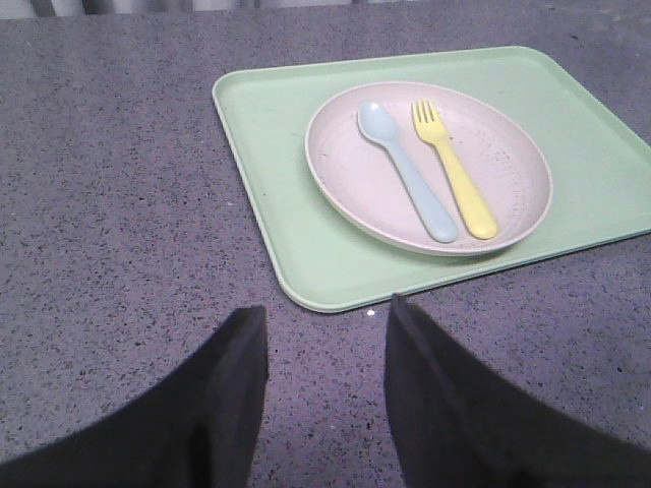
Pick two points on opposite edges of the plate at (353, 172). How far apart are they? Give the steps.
Real size ≈ 19.4 cm
Edge pixels: (306, 133), (549, 204)
Apparent size = √((549 - 306)² + (204 - 133)²) = 253 px
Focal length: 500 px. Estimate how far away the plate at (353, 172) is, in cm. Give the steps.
Distance from the camera = focal length × real size / apparent size = 500 × 19.4 / 253 = 38.3 cm
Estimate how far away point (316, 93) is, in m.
0.479
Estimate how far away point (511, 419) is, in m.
0.069
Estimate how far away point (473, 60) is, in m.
0.552
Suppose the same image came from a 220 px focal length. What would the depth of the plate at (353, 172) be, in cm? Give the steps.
Distance from the camera = focal length × real size / apparent size = 220 × 19.4 / 253 = 16.9 cm
